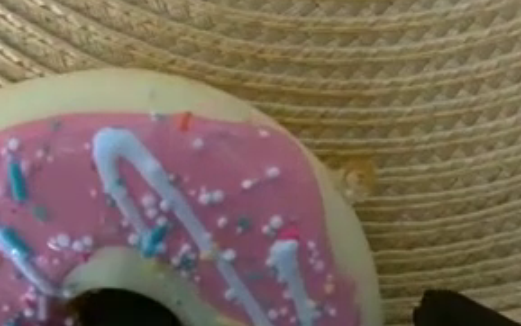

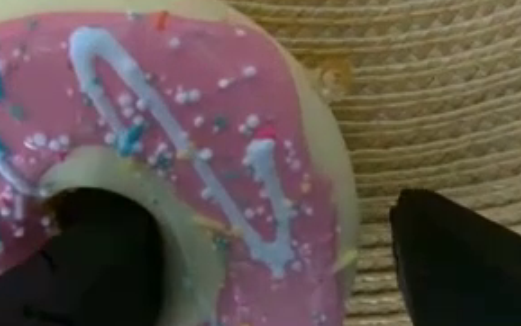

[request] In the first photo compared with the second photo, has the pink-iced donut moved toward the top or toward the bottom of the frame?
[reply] Toward the bottom
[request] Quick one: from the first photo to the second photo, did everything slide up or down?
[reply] Up
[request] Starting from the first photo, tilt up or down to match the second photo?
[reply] Down
